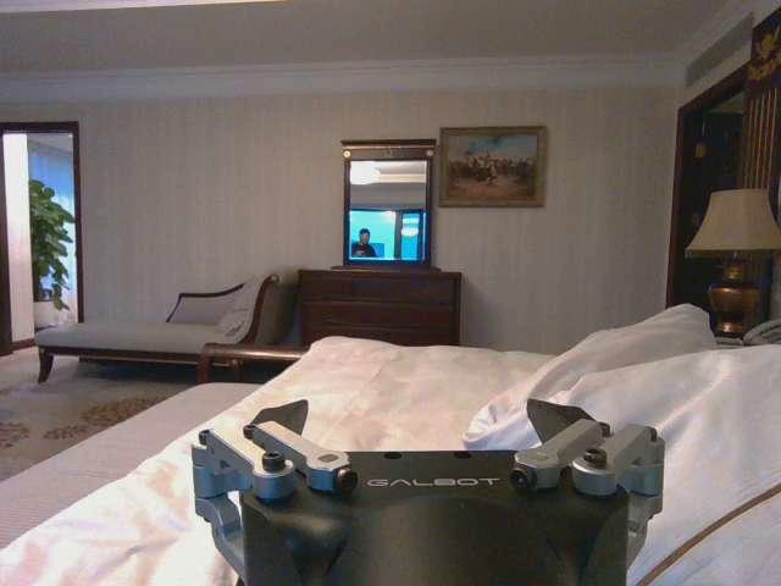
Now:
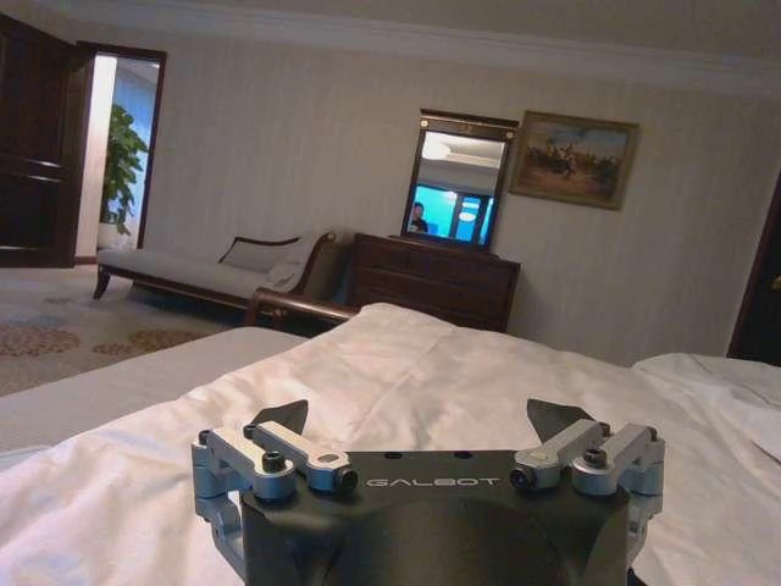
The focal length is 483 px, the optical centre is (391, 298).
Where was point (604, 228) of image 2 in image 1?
[533, 226]
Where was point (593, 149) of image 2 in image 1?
[509, 154]
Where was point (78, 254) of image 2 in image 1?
[15, 339]
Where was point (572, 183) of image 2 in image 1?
[496, 189]
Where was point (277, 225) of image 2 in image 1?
[220, 274]
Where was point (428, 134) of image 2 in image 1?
[353, 164]
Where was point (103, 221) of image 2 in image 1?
[37, 300]
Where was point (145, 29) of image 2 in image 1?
[52, 102]
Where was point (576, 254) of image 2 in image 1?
[512, 254]
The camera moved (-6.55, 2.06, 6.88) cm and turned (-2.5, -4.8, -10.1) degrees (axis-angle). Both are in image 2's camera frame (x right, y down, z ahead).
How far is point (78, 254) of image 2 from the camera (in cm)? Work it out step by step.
Match in image 1: (15, 339)
Lens distortion: small
Corrected for the turn = (15, 339) rotated by (2.5, 4.8, 10.1) degrees = (76, 257)
Disparity in y = 257 - 254 = 3 px, too small to triangulate
Depth by eye: about 448.5 cm
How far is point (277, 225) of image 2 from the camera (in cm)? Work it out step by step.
Match in image 1: (220, 274)
Lens distortion: small
Corrected for the turn = (220, 274) rotated by (2.5, 4.8, 10.1) degrees = (272, 228)
Disparity in x = 272 - 277 = -5 px, too small to triangulate
Depth by eye: about 389.1 cm
